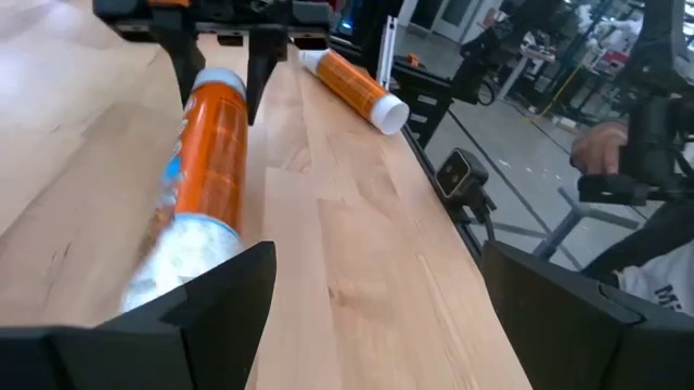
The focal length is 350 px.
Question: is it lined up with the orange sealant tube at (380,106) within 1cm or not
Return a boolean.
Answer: false

